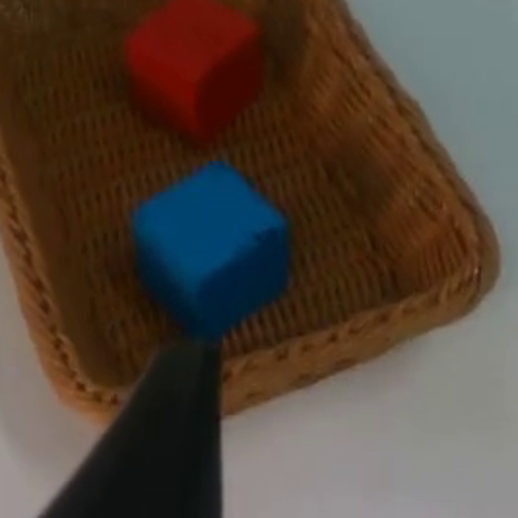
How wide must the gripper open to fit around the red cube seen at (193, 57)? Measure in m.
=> The red cube seen at (193, 57): about 0.070 m.
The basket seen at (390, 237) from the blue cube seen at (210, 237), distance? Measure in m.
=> Around 0.099 m.
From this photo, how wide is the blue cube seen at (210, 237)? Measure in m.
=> That'd be about 0.069 m.
